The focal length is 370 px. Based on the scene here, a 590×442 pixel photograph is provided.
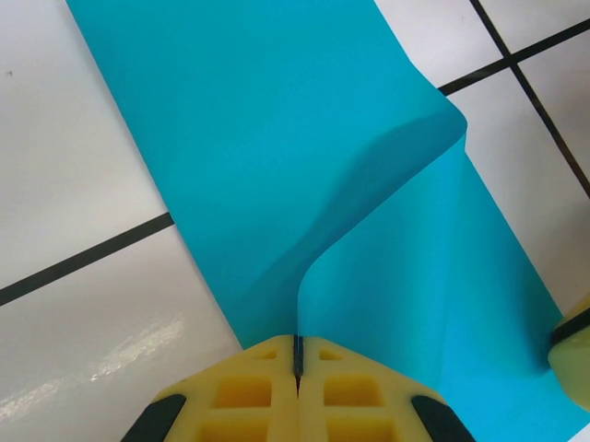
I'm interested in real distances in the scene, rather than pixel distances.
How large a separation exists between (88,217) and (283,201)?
55mm

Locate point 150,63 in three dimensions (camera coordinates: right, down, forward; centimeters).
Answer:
(-4.3, -4.8, 10.9)

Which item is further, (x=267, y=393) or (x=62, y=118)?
(x=62, y=118)

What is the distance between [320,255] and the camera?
10.7 cm

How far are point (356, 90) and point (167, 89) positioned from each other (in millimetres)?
60

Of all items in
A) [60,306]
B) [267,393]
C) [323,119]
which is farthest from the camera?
[323,119]

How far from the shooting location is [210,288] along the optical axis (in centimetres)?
10.1

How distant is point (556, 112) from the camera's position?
133 mm

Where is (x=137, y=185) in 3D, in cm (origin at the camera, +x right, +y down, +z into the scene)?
(-4.4, -1.1, 10.3)

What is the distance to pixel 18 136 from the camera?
100 millimetres

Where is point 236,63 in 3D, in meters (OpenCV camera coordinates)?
(-0.018, -0.050, 0.114)

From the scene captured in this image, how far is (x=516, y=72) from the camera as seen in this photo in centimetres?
13.4

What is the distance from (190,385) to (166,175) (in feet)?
0.20

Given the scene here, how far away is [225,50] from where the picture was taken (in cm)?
11.4

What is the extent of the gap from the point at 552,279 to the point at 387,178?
6.6 centimetres

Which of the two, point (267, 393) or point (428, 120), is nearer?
point (267, 393)

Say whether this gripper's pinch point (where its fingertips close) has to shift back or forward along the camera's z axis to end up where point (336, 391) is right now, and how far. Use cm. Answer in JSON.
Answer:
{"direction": "back", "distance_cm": 2.4}

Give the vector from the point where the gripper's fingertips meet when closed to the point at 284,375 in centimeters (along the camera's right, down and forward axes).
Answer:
(-0.3, -0.5, -2.4)

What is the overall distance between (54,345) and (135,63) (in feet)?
0.27

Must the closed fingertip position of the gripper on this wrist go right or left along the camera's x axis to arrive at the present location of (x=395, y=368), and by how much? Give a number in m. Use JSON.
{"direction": "right", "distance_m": 0.027}

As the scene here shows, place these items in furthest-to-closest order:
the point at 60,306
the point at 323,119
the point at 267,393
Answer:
the point at 323,119 → the point at 60,306 → the point at 267,393

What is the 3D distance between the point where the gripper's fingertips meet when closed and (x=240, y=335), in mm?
18

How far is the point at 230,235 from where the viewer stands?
104 mm

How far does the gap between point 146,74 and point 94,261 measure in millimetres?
56

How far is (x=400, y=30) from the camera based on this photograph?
128 millimetres

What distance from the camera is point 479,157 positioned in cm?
12.4
